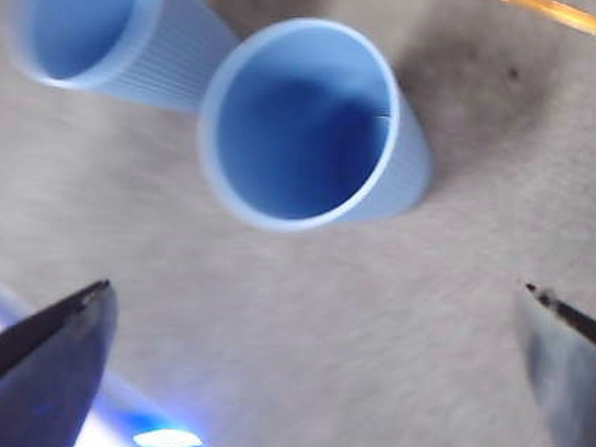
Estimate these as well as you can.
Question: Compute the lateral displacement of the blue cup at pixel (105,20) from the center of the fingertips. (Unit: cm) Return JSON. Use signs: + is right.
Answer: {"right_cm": -11.9}

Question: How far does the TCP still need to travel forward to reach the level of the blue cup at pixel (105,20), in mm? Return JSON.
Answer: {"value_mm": 244}

